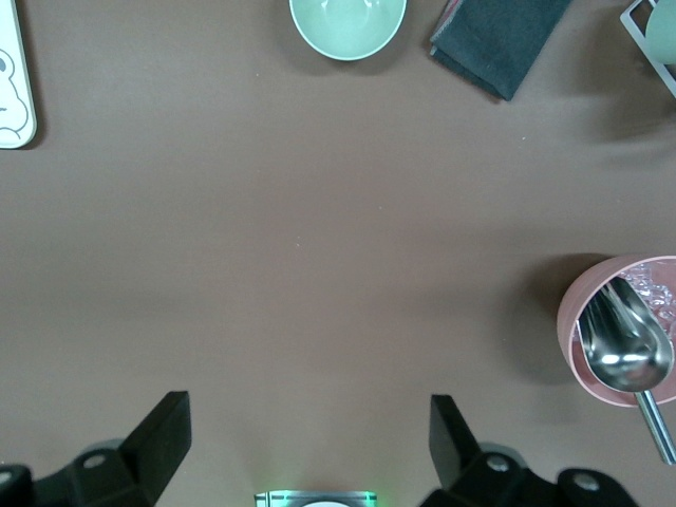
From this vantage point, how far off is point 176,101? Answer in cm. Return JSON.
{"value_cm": 49.2}
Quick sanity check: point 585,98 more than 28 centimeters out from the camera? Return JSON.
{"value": true}
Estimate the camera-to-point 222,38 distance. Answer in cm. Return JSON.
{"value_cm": 47.4}
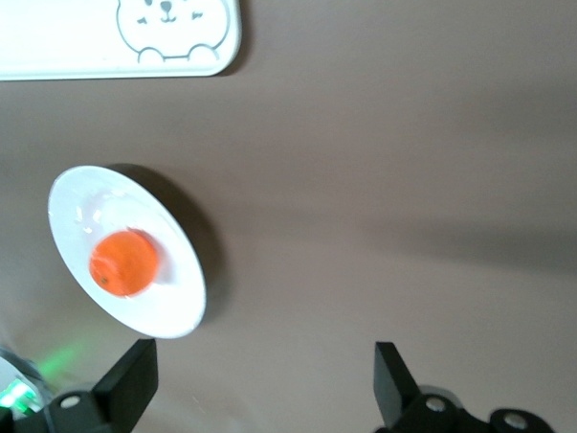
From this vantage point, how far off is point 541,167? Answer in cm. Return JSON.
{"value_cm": 24.0}
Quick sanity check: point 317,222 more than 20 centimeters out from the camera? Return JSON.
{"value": true}
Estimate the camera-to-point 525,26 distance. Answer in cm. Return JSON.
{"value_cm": 21.3}
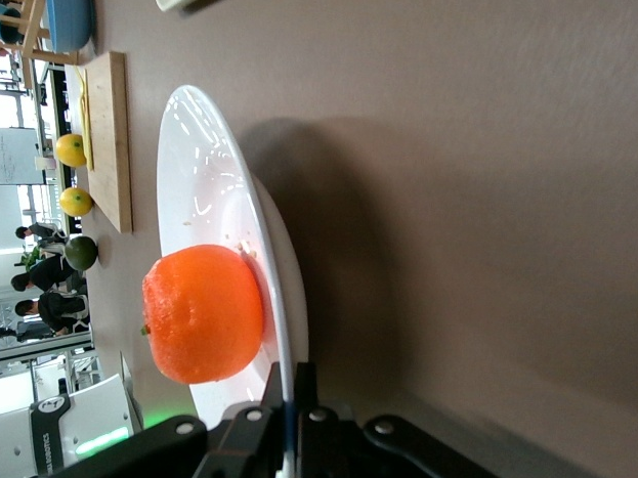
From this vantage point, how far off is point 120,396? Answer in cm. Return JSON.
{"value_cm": 70.8}
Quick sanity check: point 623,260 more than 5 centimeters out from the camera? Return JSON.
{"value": true}
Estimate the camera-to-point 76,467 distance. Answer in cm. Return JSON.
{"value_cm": 9.4}
